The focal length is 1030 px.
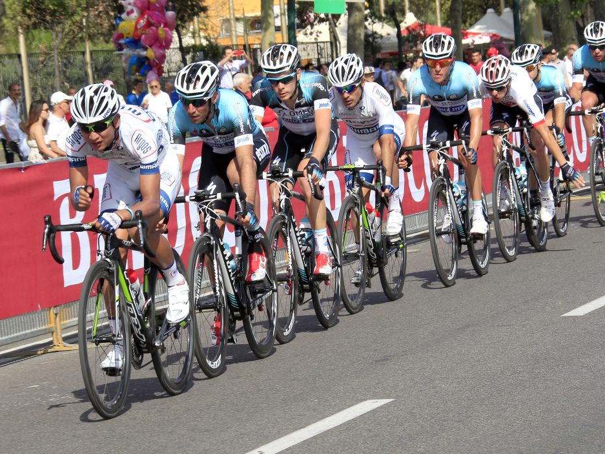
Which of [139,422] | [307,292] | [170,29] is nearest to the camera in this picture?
[139,422]

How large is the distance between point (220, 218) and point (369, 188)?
2.36 meters

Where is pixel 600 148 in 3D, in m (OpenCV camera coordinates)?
(3.69, -0.97, 12.75)

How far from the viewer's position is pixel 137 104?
2003cm

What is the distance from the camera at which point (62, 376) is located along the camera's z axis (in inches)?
306

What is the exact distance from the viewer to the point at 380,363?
23.5 feet

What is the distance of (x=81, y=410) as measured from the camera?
664cm

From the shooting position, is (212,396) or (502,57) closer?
(212,396)

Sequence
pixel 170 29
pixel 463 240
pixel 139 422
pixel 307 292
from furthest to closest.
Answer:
1. pixel 170 29
2. pixel 463 240
3. pixel 307 292
4. pixel 139 422

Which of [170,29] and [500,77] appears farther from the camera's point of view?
[170,29]

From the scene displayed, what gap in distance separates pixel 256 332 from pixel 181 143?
151cm

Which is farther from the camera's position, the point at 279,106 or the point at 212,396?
the point at 279,106

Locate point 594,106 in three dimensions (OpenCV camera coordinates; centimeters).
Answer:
(392, -162, 1382)

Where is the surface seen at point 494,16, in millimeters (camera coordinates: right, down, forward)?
(8767, -9591, 46985)

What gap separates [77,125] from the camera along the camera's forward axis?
646 centimetres

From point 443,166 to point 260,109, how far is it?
2015 millimetres

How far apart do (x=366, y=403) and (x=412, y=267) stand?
18.4 feet

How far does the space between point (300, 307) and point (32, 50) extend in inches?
1835

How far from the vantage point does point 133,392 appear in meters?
7.02

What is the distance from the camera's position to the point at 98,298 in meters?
6.23

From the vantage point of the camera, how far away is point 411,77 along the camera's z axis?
10408mm

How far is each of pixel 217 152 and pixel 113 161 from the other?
1.31 metres

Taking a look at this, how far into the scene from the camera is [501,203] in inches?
424
